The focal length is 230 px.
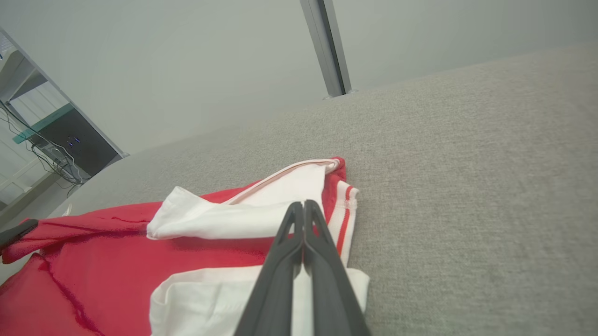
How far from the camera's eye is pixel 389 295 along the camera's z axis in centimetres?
11.4

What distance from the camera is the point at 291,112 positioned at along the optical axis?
13.62 inches

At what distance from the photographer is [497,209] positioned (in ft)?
0.409

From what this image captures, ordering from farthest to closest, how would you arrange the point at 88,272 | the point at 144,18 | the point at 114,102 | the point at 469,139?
the point at 114,102 → the point at 144,18 → the point at 88,272 → the point at 469,139

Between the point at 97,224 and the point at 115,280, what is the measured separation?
0.089m

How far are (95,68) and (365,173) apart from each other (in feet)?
3.334

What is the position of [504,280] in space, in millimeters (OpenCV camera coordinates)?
(94, 43, 101)

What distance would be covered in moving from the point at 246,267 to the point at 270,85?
2.085 ft

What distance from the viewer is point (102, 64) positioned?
2.433 ft

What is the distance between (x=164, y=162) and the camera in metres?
0.377

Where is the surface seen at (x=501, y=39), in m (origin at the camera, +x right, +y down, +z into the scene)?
(0.435, -0.314, 0.468)

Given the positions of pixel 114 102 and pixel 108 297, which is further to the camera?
pixel 114 102

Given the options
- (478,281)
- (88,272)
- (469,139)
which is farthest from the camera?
(88,272)

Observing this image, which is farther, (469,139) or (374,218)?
(469,139)

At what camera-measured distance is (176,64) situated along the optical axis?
2.255ft

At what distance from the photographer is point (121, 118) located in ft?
2.961

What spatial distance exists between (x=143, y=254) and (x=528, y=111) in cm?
33.4

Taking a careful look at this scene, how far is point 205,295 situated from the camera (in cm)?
13.0

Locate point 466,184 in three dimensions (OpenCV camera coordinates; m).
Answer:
(0.106, -0.001, 0.143)

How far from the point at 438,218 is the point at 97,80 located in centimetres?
110.3

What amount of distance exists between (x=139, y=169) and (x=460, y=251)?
465mm

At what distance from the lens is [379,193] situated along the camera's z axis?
161 millimetres

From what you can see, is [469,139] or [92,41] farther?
[92,41]
